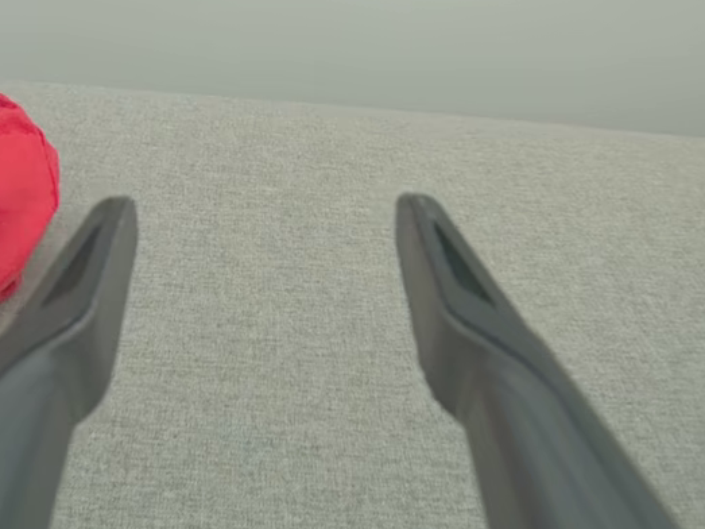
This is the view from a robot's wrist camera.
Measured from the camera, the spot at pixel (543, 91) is 70.7cm away.
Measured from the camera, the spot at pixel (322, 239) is 32.6cm away.
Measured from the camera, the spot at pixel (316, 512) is 22.9cm away.
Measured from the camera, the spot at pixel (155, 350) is 25.9cm away.
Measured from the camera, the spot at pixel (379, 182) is 37.4cm away.
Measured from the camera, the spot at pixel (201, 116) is 41.1cm away.
